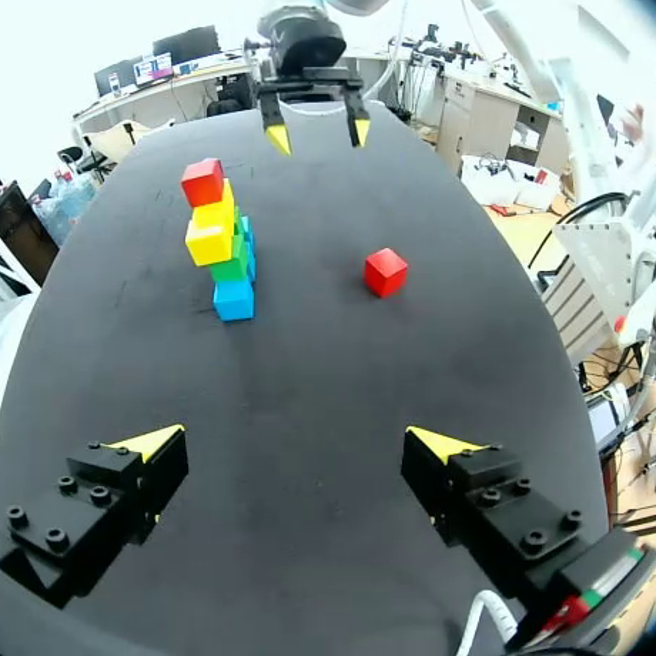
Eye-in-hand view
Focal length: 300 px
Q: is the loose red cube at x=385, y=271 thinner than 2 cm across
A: nope
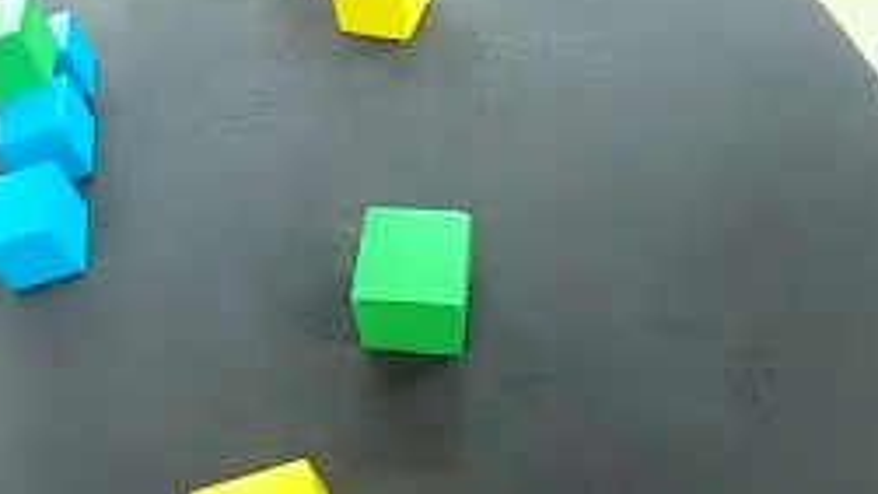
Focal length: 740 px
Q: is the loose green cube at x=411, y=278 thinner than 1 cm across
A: nope
